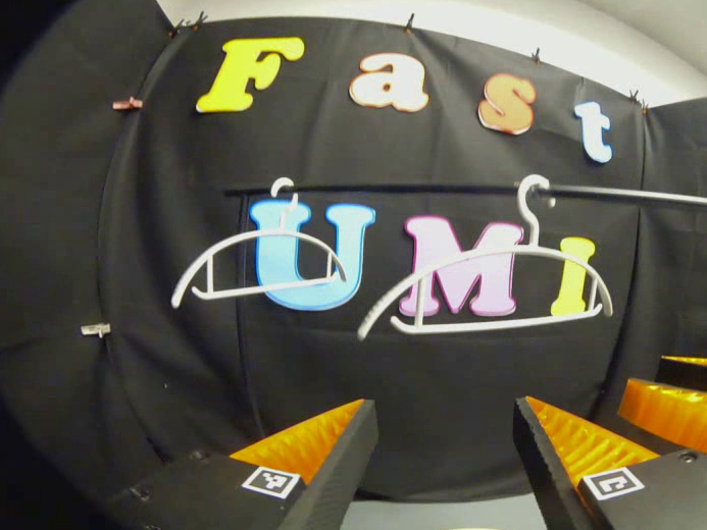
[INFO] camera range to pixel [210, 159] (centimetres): 82.7
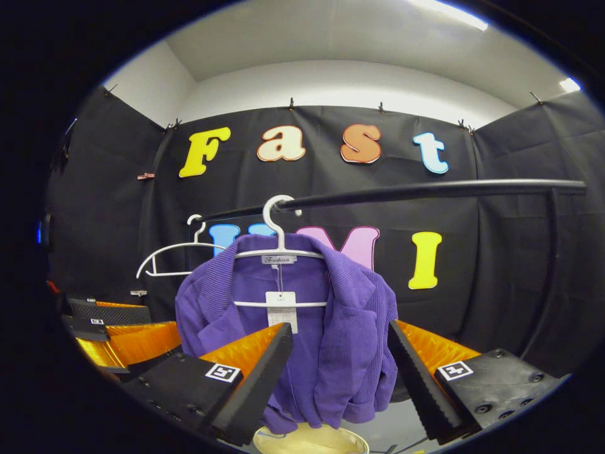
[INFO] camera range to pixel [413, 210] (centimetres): 80.4
